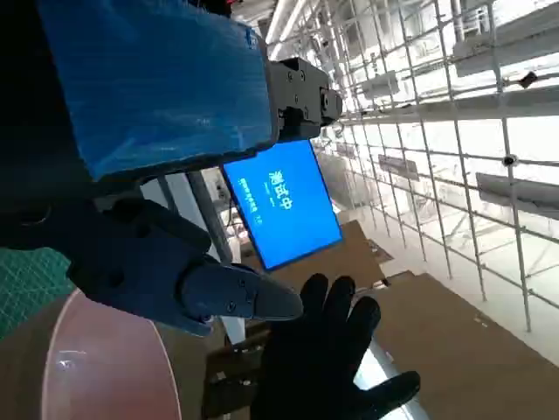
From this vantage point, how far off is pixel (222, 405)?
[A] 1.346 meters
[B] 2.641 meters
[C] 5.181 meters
[B]
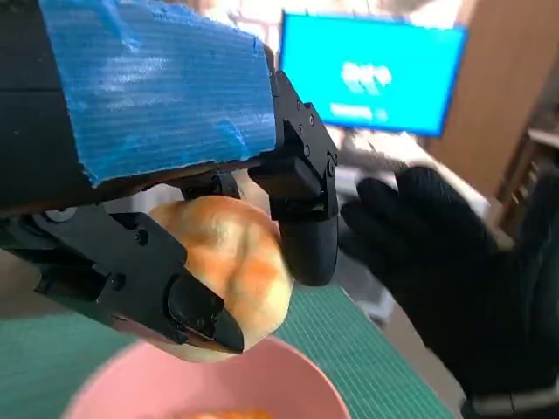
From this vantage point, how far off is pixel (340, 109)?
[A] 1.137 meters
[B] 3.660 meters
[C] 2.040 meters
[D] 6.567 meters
[A]
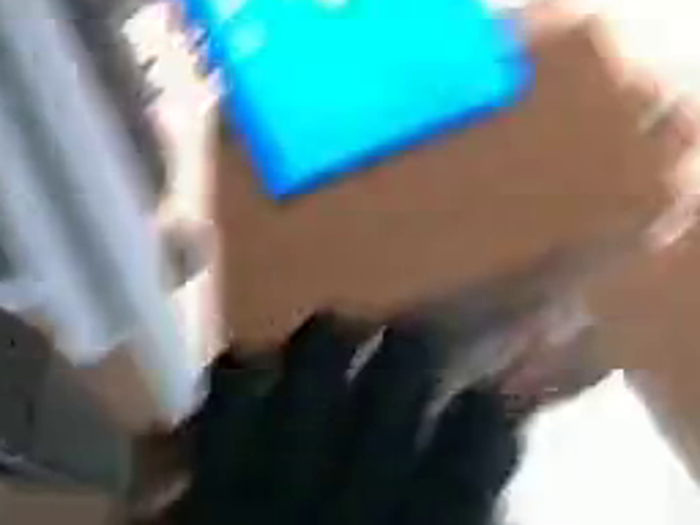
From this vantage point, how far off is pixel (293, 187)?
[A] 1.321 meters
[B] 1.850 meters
[A]
